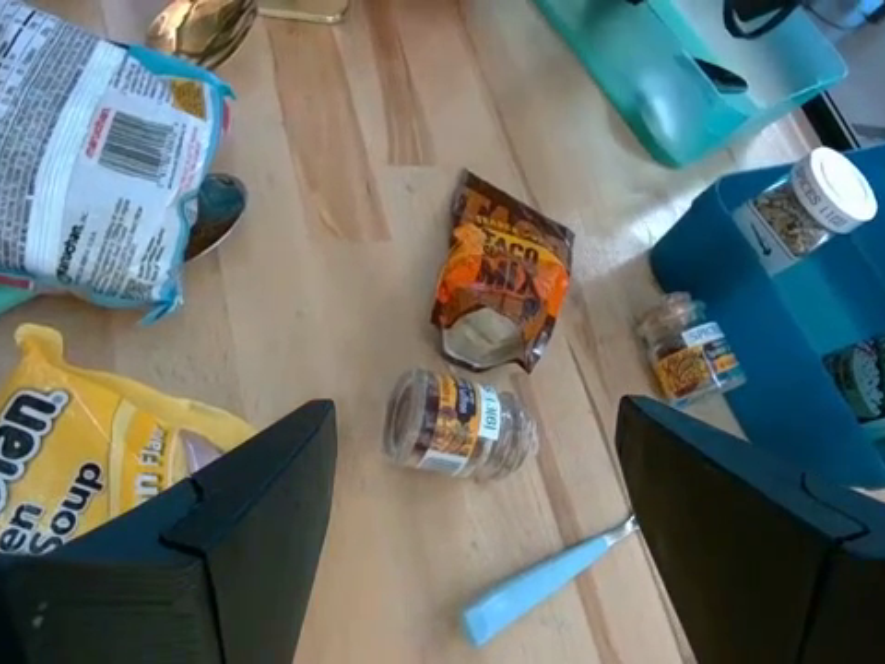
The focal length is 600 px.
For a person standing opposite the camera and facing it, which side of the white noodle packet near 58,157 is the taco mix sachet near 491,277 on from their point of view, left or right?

left

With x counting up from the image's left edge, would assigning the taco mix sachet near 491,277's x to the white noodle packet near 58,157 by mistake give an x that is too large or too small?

too large

